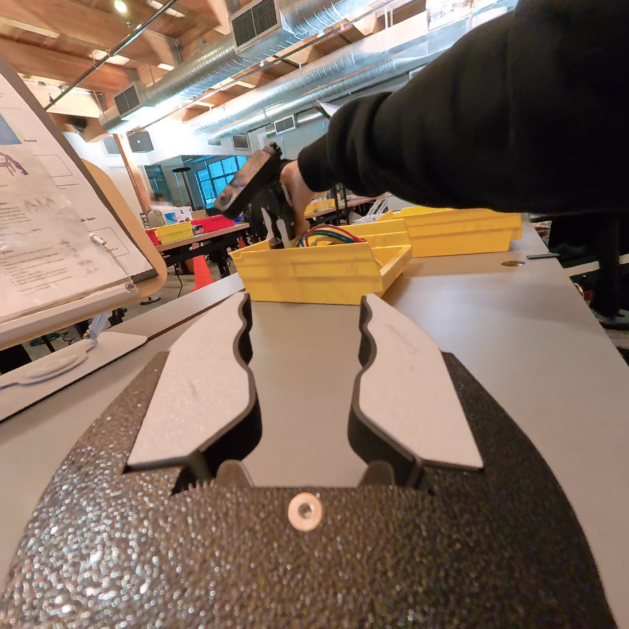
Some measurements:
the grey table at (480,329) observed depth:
333 millimetres
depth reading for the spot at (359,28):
4439 millimetres
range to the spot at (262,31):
3159 millimetres
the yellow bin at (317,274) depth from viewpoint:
463 millimetres
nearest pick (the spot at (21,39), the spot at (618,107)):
the spot at (618,107)
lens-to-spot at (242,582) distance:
40 millimetres
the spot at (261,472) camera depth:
201 millimetres
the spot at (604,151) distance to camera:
213 millimetres
